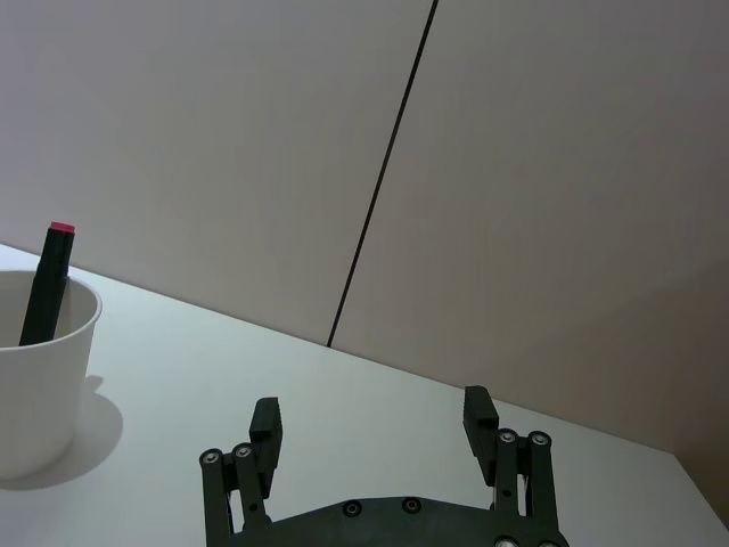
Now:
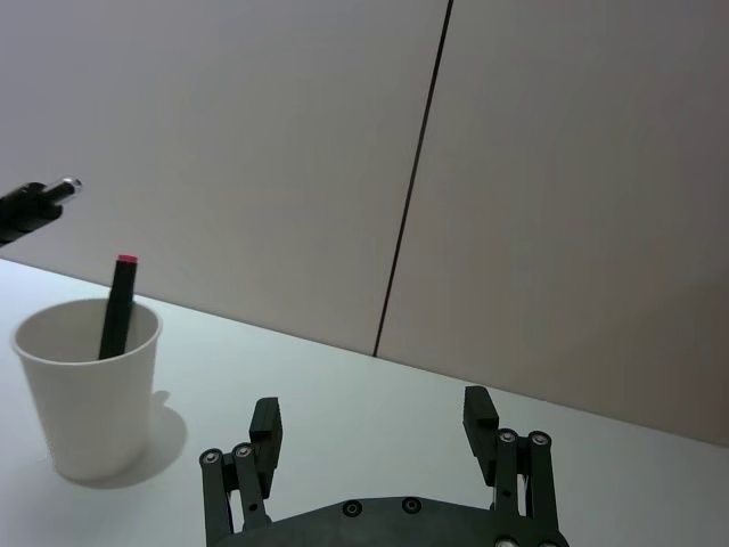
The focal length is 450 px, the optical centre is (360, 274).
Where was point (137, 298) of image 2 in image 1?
[71, 271]
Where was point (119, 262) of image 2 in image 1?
[51, 230]
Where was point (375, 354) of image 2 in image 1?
[329, 345]
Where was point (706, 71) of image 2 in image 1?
[677, 87]
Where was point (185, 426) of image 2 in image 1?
[120, 416]
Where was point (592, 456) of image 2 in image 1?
hidden
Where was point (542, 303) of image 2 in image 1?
[501, 302]
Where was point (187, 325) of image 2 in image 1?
[125, 303]
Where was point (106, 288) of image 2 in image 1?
[31, 257]
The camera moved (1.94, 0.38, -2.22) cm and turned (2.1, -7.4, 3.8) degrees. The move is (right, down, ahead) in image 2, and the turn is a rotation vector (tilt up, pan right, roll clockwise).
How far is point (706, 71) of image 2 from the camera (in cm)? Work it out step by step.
Same point in image 1: (677, 87)
Lens distortion: small
Corrected for the turn = (677, 87) rotated by (-2.1, 7.4, -3.8) degrees = (752, 63)
Shift in x = 752 - 706 = 46 px
Pixels from centre = 752 - 360 = 392 px
Depth = (focal length * move right - pixels from centre * move ahead) / shift = (450 * 1.94 - 392 * (-2.22)) / 46 = (873 - (-870.24)) / 46 = 1743.24 / 46 = 37.9 cm
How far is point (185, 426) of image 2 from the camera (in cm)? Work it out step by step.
Same point in image 1: (120, 416)
Lens distortion: small
Corrected for the turn = (120, 416) rotated by (-2.1, 7.4, -3.8) degrees = (198, 439)
Shift in x = 198 - 185 = 13 px
Pixels from centre = 198 - 360 = -162 px
Depth = (focal length * move right - pixels from centre * move ahead) / shift = (450 * 1.94 - (-162) * (-2.22)) / 13 = (873 - 359.64) / 13 = 513.36 / 13 = 39.5 cm
